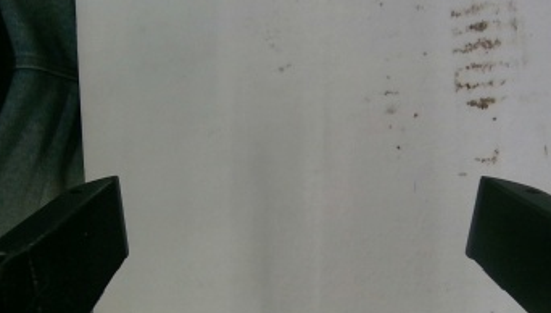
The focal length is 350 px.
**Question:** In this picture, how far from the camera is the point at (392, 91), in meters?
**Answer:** 0.210 m

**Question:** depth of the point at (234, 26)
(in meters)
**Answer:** 0.208 m

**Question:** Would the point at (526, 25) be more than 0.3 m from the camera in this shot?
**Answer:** Nope

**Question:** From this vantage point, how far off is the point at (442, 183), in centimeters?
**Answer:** 21.0 cm

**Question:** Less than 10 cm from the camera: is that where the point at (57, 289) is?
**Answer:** Yep

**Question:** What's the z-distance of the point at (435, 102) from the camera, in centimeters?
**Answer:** 21.1 cm

